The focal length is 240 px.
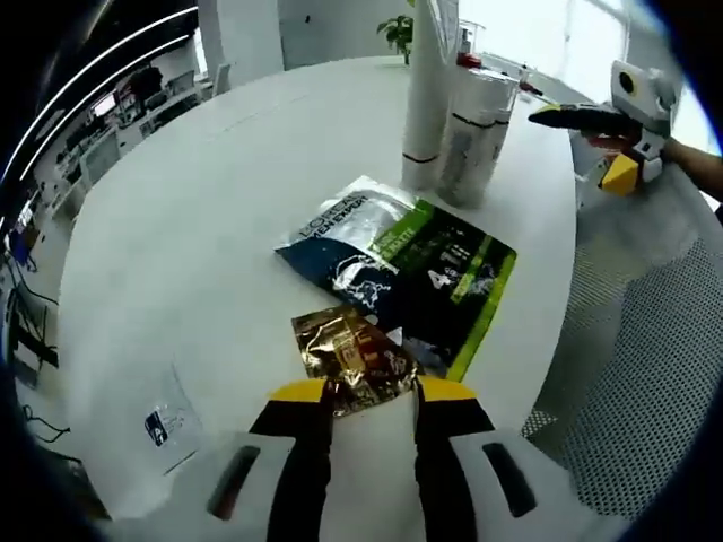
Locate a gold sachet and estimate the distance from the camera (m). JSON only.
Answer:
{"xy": [353, 356], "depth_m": 0.132}

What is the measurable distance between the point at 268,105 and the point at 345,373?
0.558m

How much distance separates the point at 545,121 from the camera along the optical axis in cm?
18.0

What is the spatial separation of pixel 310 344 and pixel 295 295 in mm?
37

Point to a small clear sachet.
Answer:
(170,424)

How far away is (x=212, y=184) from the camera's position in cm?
23.7

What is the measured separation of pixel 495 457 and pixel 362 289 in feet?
0.400

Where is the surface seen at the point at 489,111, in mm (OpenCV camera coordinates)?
(88, -115, 127)

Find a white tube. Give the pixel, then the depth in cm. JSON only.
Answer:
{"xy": [429, 90], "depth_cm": 13.6}

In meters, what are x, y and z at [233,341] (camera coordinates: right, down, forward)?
(-0.089, 0.047, 0.137)

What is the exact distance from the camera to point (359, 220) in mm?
188

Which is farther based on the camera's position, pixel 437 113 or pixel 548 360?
pixel 437 113

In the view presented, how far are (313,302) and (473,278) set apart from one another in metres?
0.112

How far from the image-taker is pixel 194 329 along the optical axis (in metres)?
0.140

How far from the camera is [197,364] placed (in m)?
0.126

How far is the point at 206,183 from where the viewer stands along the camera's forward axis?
241 millimetres

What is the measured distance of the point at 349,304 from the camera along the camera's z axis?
0.149 m

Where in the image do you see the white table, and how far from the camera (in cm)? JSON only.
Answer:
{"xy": [192, 237], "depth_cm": 18.9}

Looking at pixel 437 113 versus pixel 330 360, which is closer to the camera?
pixel 330 360

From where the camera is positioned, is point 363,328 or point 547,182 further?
point 547,182

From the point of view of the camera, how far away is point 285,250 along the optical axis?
17.2 centimetres
